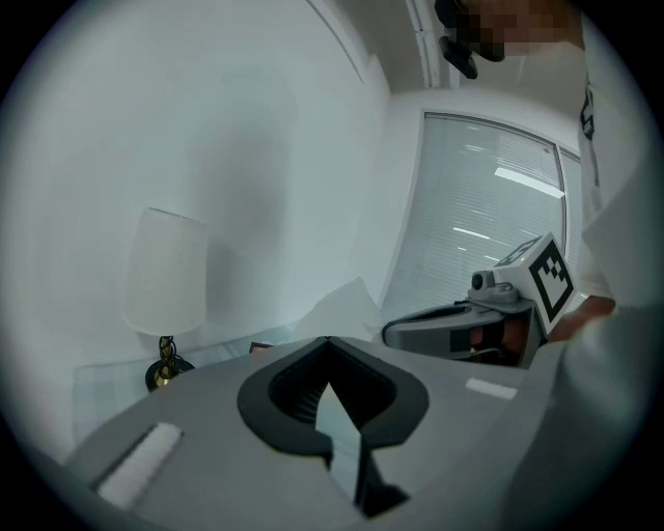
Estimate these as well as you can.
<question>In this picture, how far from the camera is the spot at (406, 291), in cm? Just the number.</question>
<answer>86.6</answer>
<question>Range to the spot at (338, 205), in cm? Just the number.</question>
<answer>76.7</answer>
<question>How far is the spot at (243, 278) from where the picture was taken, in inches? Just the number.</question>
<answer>17.4</answer>
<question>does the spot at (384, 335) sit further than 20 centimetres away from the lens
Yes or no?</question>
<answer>no</answer>
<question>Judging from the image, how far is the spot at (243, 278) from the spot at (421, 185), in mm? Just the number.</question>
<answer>1101</answer>
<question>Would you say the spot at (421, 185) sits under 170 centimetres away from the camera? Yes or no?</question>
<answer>yes</answer>
